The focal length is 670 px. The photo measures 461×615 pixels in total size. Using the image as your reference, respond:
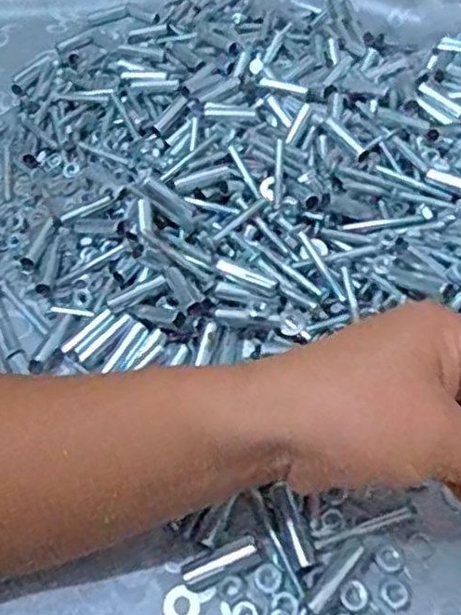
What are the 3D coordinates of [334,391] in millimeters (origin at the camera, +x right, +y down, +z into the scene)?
(40, 30, 275)

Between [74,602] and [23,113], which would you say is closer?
[74,602]

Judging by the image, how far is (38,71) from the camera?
1.817 ft

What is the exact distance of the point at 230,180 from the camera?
44.9 centimetres

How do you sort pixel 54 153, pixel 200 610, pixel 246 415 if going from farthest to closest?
pixel 54 153, pixel 200 610, pixel 246 415

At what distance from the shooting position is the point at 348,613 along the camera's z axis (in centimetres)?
34.7

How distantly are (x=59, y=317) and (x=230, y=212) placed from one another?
0.132 meters

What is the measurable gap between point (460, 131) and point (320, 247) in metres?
0.138

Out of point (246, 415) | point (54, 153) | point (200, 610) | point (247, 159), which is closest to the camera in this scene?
point (246, 415)

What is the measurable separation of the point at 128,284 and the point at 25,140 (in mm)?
174

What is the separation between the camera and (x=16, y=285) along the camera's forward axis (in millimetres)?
448

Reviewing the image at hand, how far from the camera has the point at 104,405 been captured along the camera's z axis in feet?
0.969

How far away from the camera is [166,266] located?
1.394ft

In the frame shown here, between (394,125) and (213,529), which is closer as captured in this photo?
(213,529)

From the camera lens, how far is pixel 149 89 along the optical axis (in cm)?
51.9

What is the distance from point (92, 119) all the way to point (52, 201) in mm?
79

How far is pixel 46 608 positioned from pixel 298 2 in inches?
20.85

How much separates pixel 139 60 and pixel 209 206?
182 mm

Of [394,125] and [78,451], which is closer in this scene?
[78,451]

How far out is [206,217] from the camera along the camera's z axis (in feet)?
1.461

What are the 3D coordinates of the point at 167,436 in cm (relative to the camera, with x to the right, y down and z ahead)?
(-2.6, 5.0, 28.6)

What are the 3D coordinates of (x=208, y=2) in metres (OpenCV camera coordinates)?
(-0.021, -0.302, 0.617)

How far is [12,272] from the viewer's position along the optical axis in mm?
453
